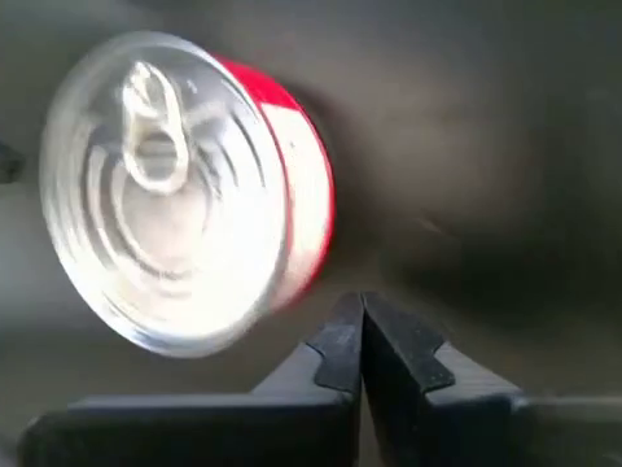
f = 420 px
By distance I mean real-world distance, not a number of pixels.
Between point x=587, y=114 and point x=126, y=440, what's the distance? 0.117m.
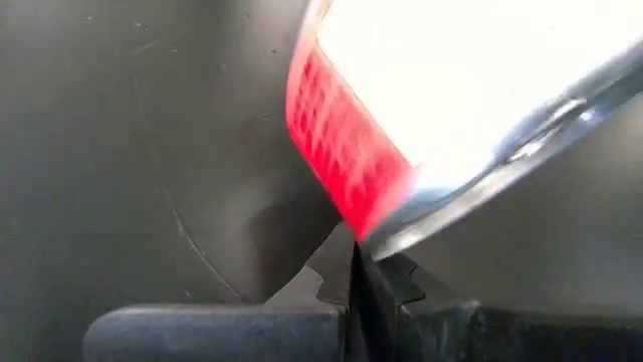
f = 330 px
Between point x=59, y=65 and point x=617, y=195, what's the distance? 0.194m.
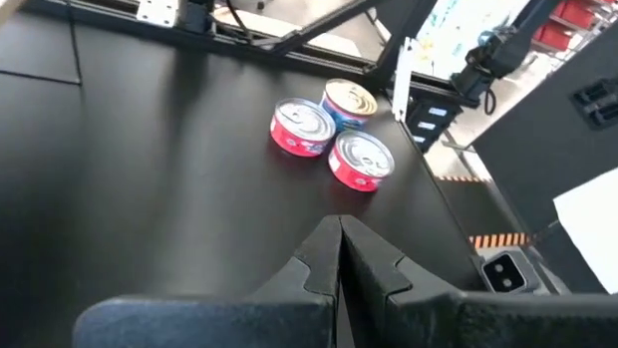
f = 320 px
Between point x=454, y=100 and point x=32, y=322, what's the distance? 0.758m.
